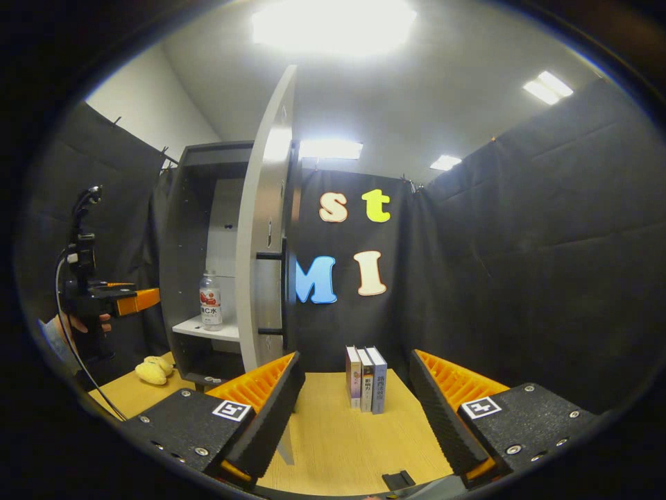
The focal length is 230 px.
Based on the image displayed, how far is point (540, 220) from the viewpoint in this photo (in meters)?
0.51

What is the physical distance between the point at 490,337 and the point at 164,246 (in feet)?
4.05

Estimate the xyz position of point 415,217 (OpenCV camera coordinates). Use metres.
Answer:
(0.538, -0.250, 1.390)

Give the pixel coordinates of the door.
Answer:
(262, 230)

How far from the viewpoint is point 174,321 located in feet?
1.81

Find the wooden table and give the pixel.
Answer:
[341,445]

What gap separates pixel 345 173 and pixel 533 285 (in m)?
1.40

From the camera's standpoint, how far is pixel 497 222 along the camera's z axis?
71.4cm

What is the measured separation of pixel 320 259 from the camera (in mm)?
1334

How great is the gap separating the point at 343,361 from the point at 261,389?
125.9 cm

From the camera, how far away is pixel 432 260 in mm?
1168

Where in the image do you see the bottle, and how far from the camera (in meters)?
(211, 299), 0.564 meters

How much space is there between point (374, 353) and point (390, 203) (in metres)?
1.16

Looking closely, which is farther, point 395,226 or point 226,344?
point 395,226

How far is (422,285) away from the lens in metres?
1.18

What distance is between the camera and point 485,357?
657 mm

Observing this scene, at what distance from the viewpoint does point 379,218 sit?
145.0 centimetres

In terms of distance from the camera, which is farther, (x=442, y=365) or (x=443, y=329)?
(x=443, y=329)

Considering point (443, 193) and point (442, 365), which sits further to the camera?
point (443, 193)

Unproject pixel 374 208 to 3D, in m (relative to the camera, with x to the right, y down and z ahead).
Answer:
(0.280, -0.318, 1.470)
